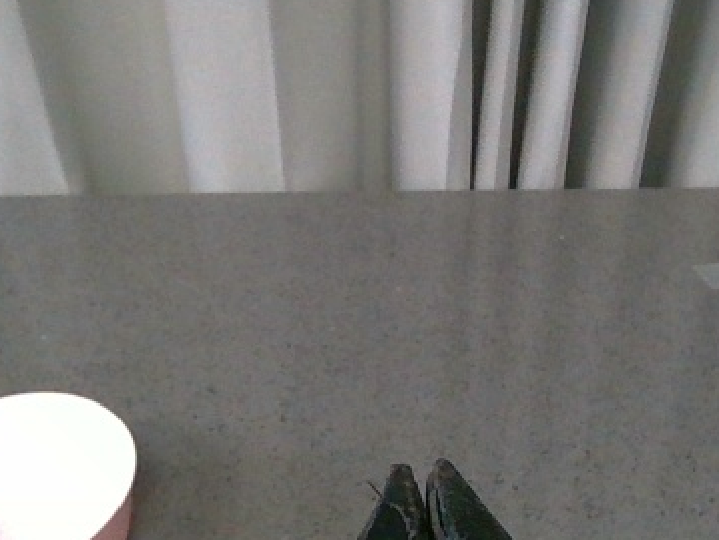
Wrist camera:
**I need to know: is the point at x=43, y=53 over 200 cm from the camera?**
No.

**I need the actual distance from the point at x=485, y=384 to the point at x=577, y=139, not the on-screen one.**
Close to 31.3 cm.

**I want to know how far the point at x=37, y=276 is from the camera.**
It's about 59.8 cm away.

